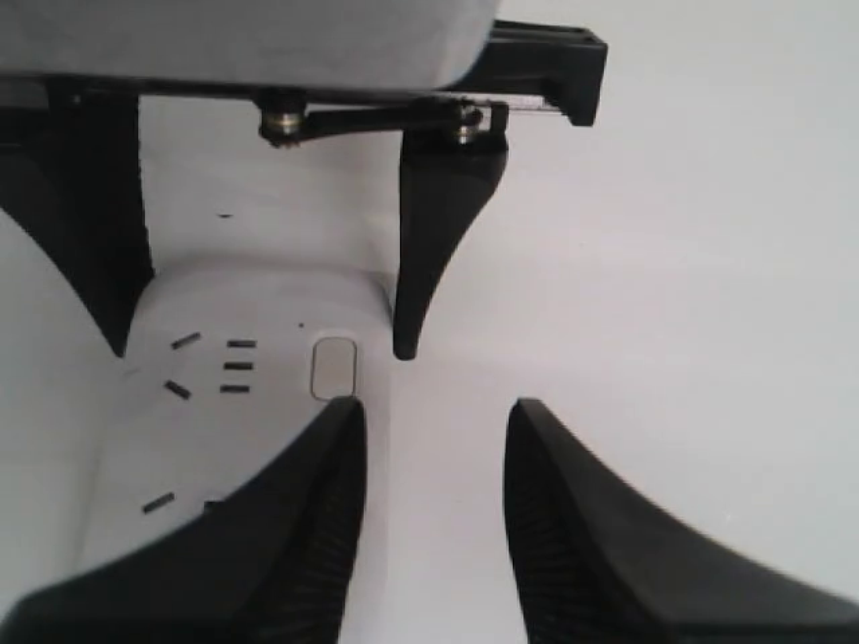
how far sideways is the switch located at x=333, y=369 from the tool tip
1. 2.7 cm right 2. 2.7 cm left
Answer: 2
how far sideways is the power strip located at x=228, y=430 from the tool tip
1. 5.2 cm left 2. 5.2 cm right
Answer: 1
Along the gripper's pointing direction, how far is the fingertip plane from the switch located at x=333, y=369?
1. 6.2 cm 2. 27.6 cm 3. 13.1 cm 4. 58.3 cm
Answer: 1
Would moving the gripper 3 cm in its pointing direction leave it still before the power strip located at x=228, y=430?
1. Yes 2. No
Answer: 1
